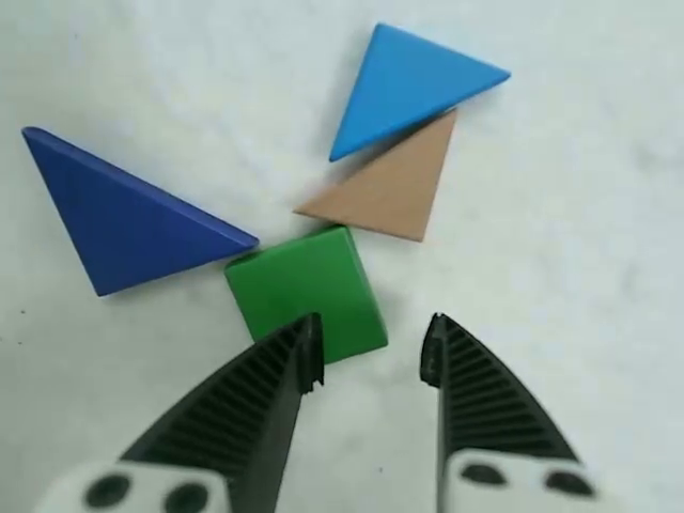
Depth estimate for point <573, 26>, please.
=> around 114 mm
Does point <126, 102> lie beyond 230 mm of the camera? Yes or no?
=> no
How far would I have to move to get from point <573, 26> to point <15, 88> in a straight line?
=> around 145 mm
